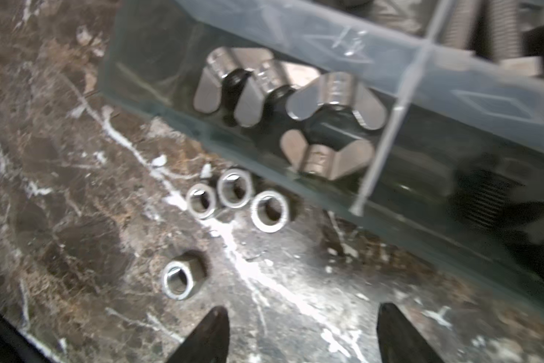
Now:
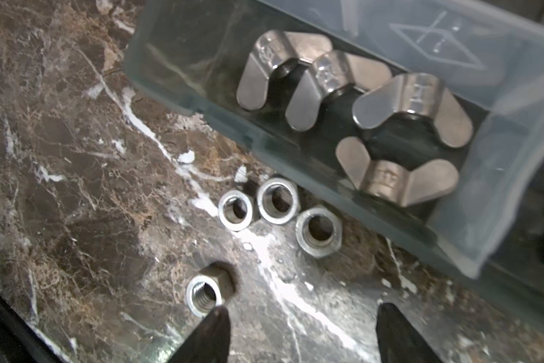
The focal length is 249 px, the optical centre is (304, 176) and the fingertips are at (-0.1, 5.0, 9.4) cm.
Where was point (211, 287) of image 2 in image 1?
[183, 272]
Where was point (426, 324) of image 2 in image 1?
[368, 284]
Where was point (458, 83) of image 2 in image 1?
[369, 78]
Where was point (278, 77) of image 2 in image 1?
[230, 85]
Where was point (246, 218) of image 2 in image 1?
[210, 207]
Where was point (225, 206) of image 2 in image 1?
[192, 198]
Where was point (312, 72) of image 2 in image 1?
[254, 78]
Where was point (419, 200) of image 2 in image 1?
[344, 173]
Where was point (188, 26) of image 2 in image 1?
[156, 50]
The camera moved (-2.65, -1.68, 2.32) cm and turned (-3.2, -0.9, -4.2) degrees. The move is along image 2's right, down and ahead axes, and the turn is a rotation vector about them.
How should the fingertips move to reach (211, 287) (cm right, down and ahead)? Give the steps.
Match in image 1: (183, 272)
Lens distortion: small
Without the rotation = (183, 272) rotated by (3.2, 0.9, 4.2) degrees = (184, 247)
Disparity in y = 247 - 287 = -40 px
Pixels from centre = 247 - 176 = 71 px
Depth = (focal length · move down - pixels from centre · move ahead) / disparity = (249 · (-1.68) - 71 · 2.32) / (-40) = (-418.32 - 164.72) / (-40) = -583.04 / (-40) = 14.6 cm
Right of the camera ≈ -5.5 cm
Down from the camera ≈ 6.1 cm
Offset = (right, down, depth) - fingertips = (-5.5, 6.1, 14.6) - (-0.1, 5.0, 9.4) = (-5.4, 1.1, 5.2) cm
Between the fingers? no
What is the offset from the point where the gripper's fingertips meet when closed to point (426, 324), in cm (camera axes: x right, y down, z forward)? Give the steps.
Match in image 1: (368, 284)
Lens distortion: small
Without the rotation = (368, 284) rotated by (3.2, 0.9, 4.2) degrees = (363, 273)
Disparity in x = 363 - 426 = -63 px
Pixels from centre = 363 - 304 = 59 px
Depth = (focal length · move right - pixels from centre · move ahead) / disparity = (249 · (-2.65) - 59 · 2.32) / (-63) = (-659.85 - 136.88) / (-63) = -796.73 / (-63) = 12.6 cm
Right of the camera ≈ 6.2 cm
Down from the camera ≈ 7.0 cm
Offset = (right, down, depth) - fingertips = (6.2, 7.0, 12.6) - (-0.1, 5.0, 9.4) = (6.3, 2.0, 3.2) cm
Between the fingers? no
